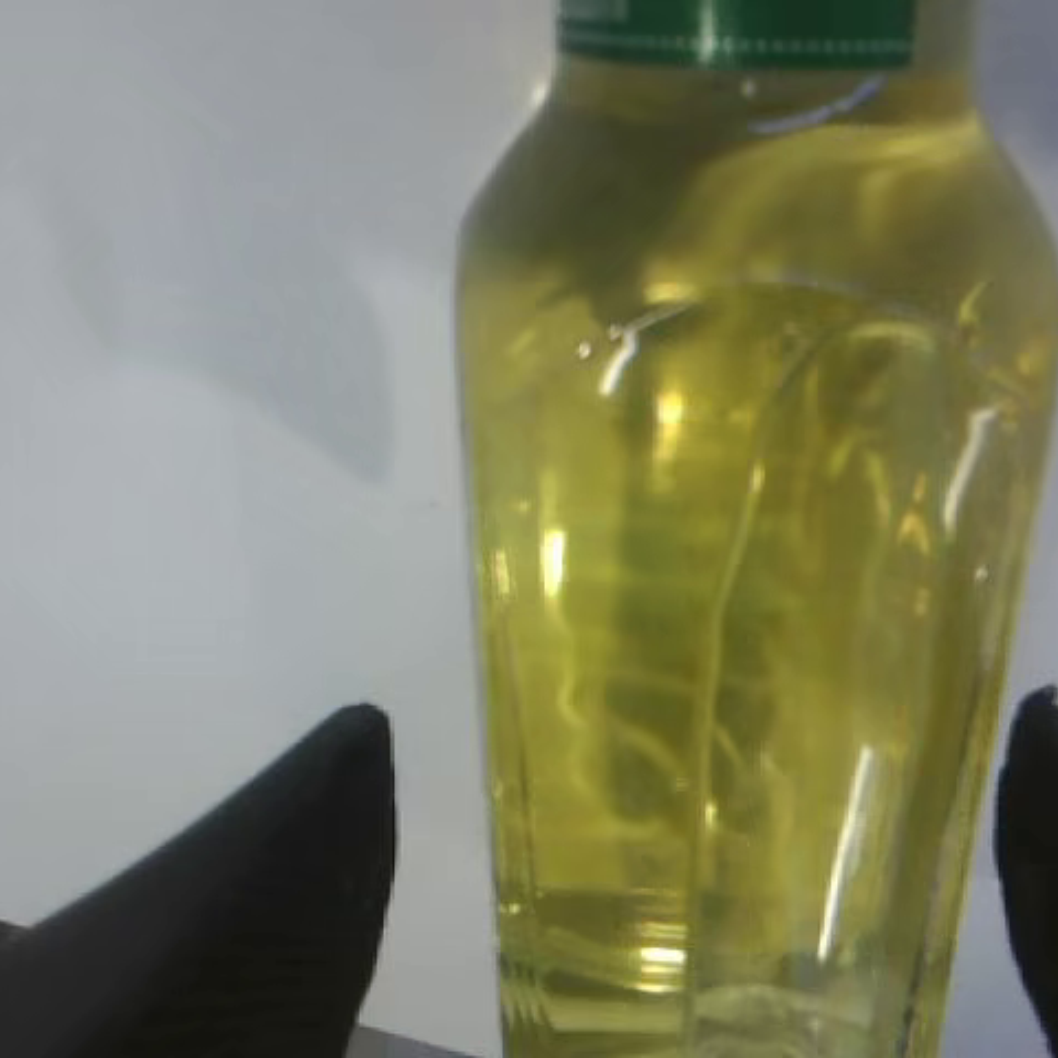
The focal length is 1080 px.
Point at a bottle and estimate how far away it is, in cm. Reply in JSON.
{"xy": [761, 318], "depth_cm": 14.6}
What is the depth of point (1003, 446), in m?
0.160
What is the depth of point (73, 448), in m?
0.160
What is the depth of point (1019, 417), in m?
0.159
